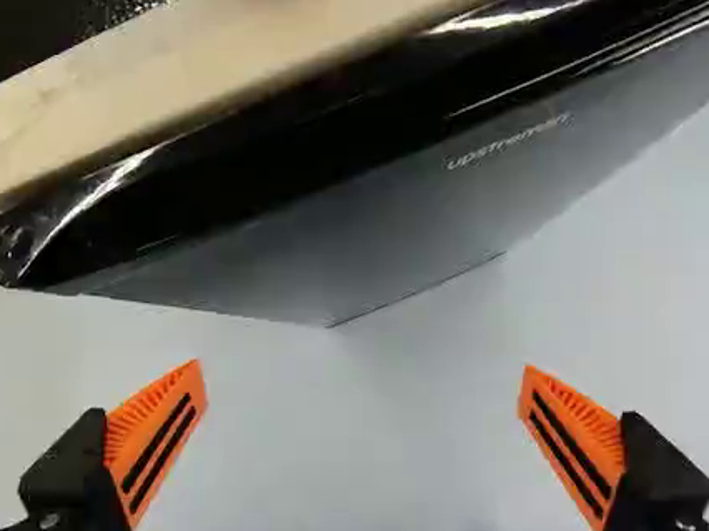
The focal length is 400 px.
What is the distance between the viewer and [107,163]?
0.581 ft

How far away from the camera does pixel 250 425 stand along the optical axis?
0.882 m

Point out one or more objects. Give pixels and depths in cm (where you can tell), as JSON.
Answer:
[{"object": "door", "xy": [366, 232]}, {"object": "pale strip", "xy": [350, 0], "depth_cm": 17.7}]

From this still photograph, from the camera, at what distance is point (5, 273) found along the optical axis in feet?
0.557

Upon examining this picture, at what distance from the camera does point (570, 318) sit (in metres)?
0.913

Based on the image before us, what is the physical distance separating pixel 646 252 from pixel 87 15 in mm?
1103

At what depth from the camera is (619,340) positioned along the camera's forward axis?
2.937 feet

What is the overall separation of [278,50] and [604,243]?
992 mm

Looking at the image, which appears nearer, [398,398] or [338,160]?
[338,160]

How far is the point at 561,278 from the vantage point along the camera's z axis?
3.061ft

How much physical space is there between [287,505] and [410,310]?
1.674ft

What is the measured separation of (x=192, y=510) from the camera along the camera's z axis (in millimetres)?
853

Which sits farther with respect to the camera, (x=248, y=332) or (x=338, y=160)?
(x=248, y=332)

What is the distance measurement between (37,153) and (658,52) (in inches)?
11.43

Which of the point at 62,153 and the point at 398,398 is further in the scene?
the point at 398,398

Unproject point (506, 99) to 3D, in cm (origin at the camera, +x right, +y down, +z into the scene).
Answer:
(7.0, -7.6, 18.5)

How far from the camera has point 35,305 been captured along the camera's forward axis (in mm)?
984

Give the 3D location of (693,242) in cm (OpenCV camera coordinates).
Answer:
(80.4, -5.5, 92.0)
